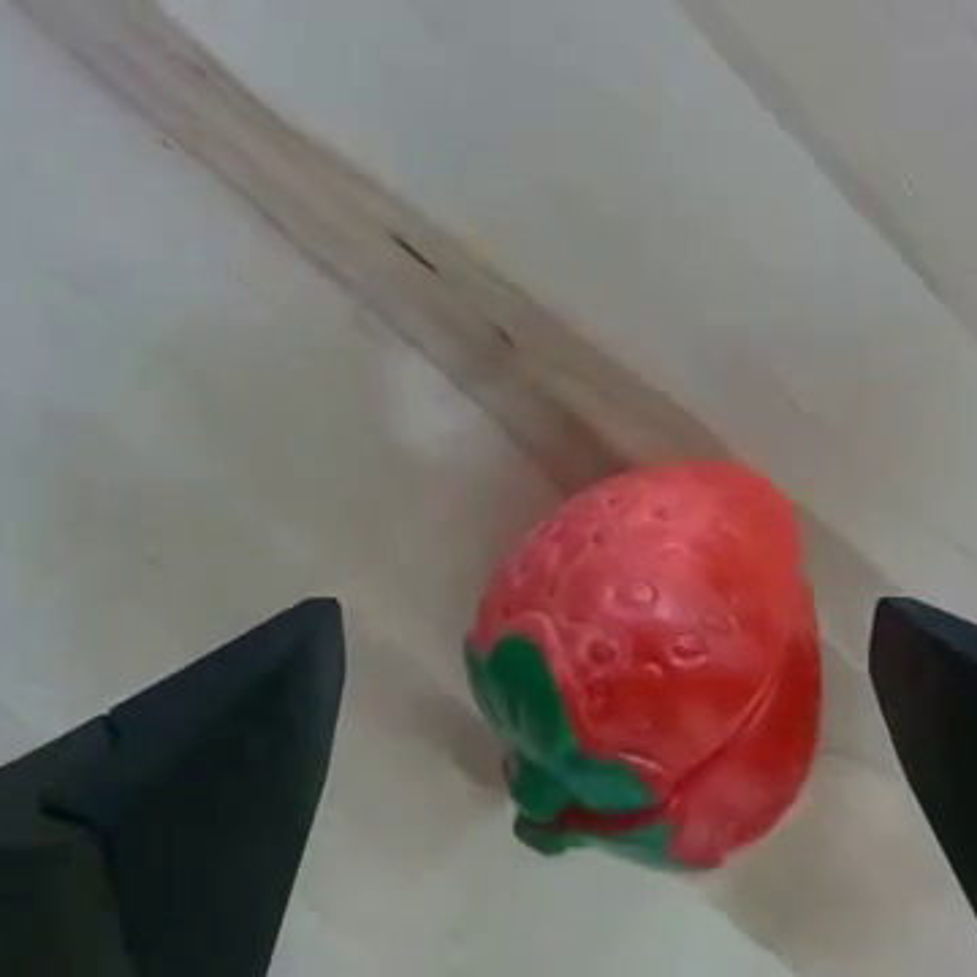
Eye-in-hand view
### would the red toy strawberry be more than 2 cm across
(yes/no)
yes

